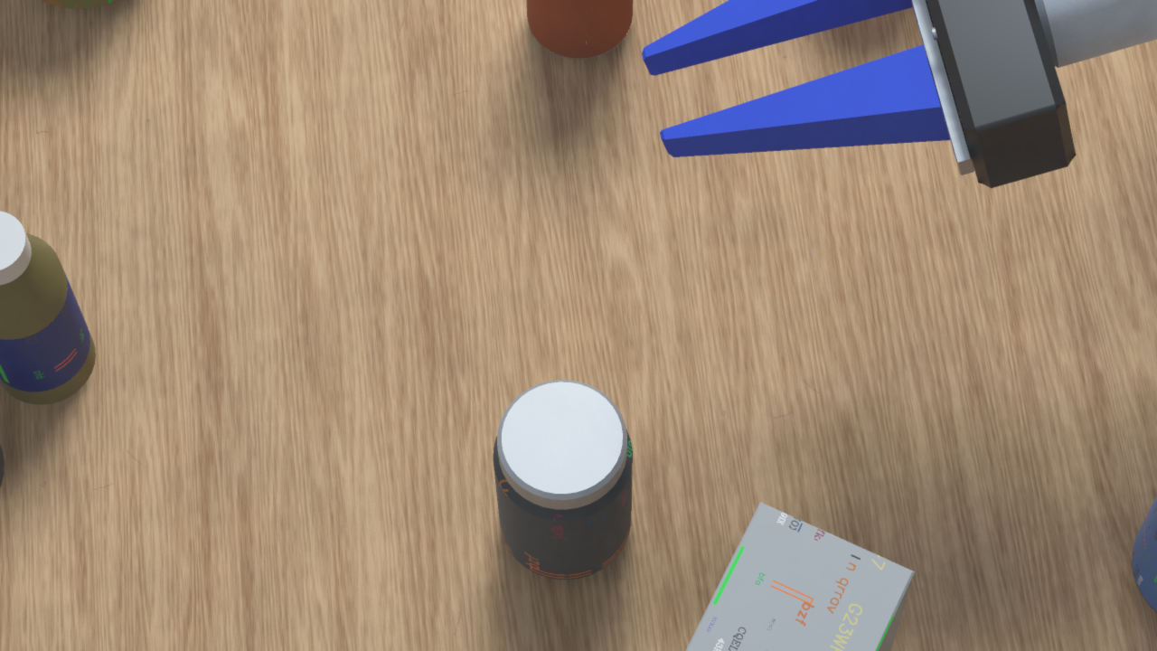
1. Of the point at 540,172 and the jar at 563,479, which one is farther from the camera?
The point at 540,172
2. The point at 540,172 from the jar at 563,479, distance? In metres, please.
0.23 meters
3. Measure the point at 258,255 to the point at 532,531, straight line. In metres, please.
0.22 meters
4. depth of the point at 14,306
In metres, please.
1.16 meters
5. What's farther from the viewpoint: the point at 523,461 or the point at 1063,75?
The point at 1063,75
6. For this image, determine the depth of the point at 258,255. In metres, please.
1.27 meters
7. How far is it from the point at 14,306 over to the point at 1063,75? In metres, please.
0.53 meters
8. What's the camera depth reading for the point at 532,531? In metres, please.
1.14 meters
